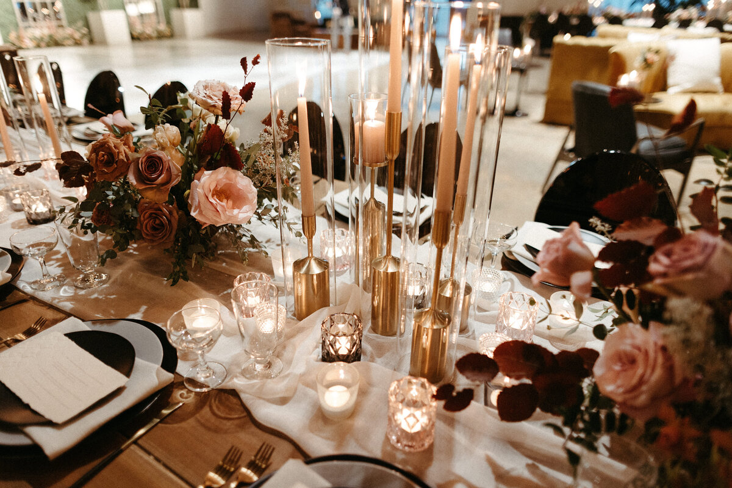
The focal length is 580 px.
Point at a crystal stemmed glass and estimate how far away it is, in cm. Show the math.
Position in the image: (259, 327)
Opposite edges: (254, 282), (264, 379)
Size in the image = √((264 − 254)² + (379 − 282)²) = 98 px
True size ≈ 14.1 cm
Depth = focal length × true size ÷ size in the image = 580 × 14.1 ÷ 98 = 83.4 cm
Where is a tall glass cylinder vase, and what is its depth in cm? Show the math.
Position in the image: (454, 201)
Opposite edges: (424, 377), (468, 17)
Size in the image = √((468 − 424)² + (377 − 17)²) = 363 px
True size ≈ 49.9 cm
Depth = focal length × true size ÷ size in the image = 580 × 49.9 ÷ 363 = 79.7 cm
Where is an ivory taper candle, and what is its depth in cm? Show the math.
Position in the image: (449, 122)
Opposite edges: (443, 210), (455, 15)
Size in the image = √((455 − 443)² + (210 − 15)²) = 195 px
True size ≈ 24.0 cm
Depth = focal length × true size ÷ size in the image = 580 × 24.0 ÷ 195 = 71.4 cm
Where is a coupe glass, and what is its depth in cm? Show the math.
Position in the image: (197, 341)
Opposite edges: (189, 305), (207, 391)
Size in the image = √((207 − 189)² + (391 − 305)²) = 88 px
True size ≈ 12.6 cm
Depth = focal length × true size ÷ size in the image = 580 × 12.6 ÷ 88 = 83.0 cm
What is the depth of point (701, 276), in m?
0.517
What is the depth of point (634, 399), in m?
0.558
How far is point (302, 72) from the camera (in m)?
0.832
